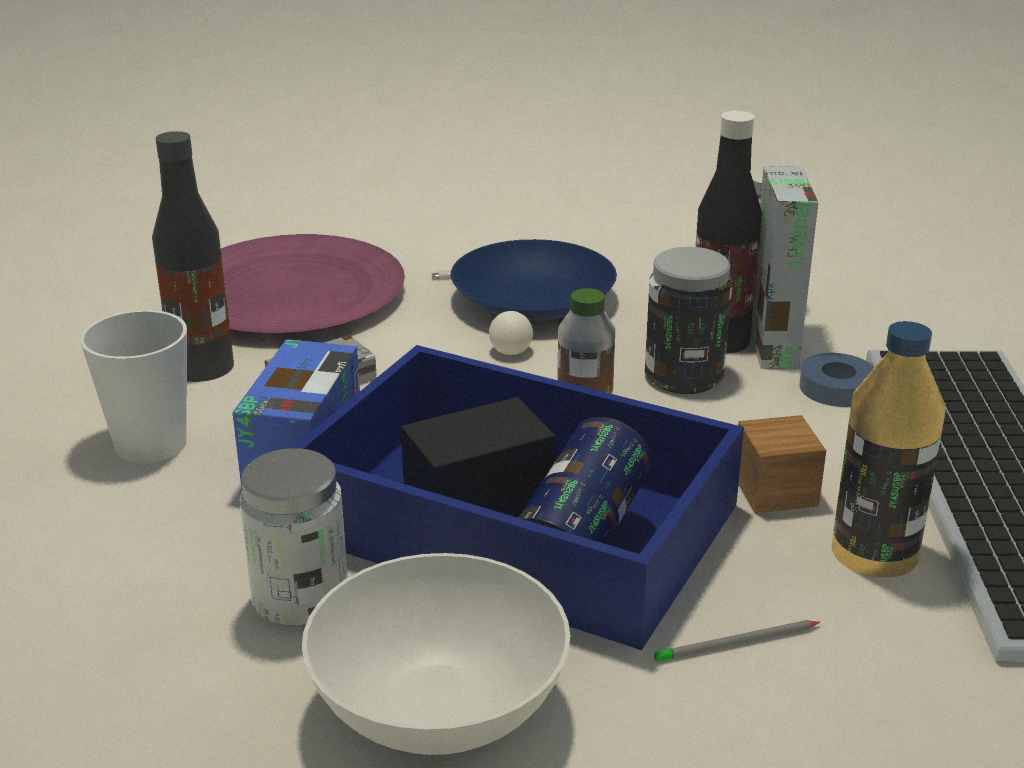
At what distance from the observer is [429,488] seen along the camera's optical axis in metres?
1.04

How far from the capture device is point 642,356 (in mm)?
1345

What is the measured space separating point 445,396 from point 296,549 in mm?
288

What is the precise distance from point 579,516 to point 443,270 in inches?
22.01

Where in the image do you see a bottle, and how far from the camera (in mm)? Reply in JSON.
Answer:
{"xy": [191, 262], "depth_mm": 1243}

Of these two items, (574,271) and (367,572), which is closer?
(367,572)

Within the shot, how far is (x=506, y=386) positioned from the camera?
1.17m

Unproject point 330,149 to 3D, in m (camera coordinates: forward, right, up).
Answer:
(1.846, -0.243, 0.314)

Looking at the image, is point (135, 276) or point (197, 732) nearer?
point (197, 732)

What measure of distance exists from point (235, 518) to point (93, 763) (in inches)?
10.68

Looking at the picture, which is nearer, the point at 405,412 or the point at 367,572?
the point at 367,572

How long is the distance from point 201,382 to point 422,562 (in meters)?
0.43

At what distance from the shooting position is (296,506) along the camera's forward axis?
37.00 inches

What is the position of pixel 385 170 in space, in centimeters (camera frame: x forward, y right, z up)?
(177.9, -16.3, 27.5)

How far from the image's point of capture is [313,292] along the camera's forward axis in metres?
1.46

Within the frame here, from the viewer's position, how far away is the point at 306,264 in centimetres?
152.0

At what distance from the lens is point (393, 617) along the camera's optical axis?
96.2 cm

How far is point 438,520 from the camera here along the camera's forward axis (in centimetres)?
100.7
